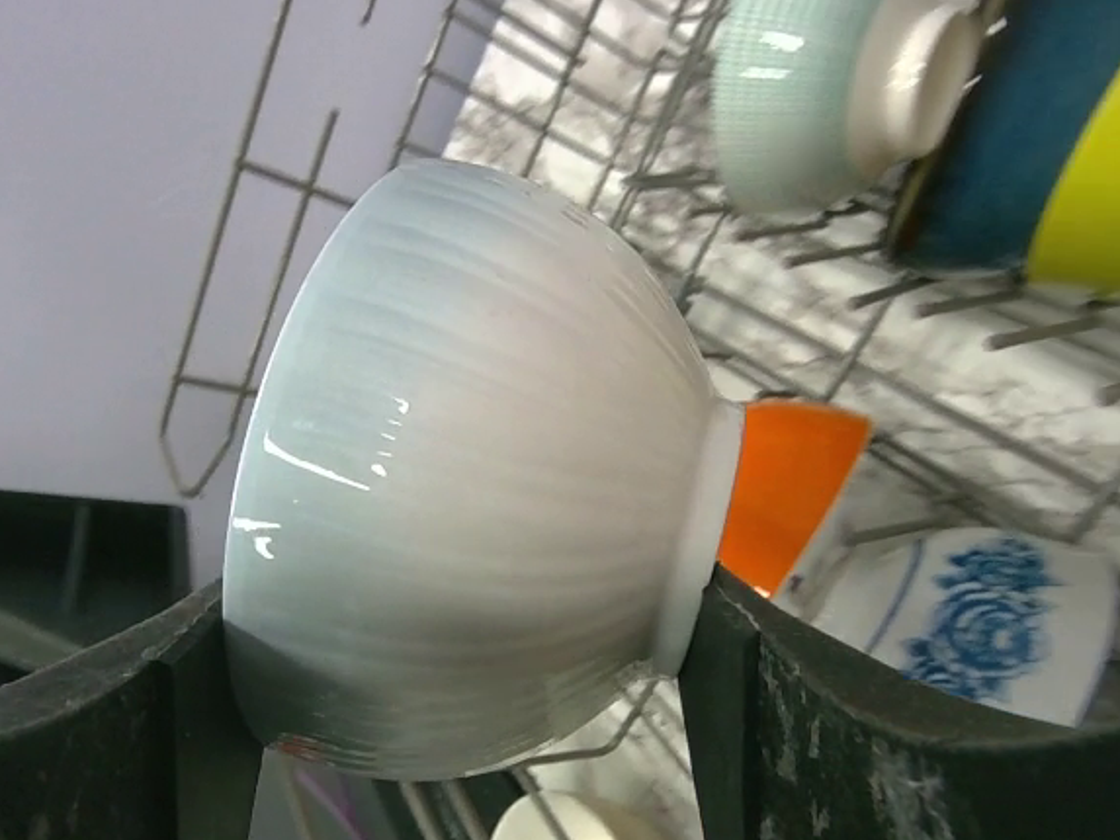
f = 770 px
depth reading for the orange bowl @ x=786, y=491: 0.25 meters.
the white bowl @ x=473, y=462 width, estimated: 0.07 meters.
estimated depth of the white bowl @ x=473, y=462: 0.10 meters.
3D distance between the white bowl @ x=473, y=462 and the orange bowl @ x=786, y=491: 0.17 meters.
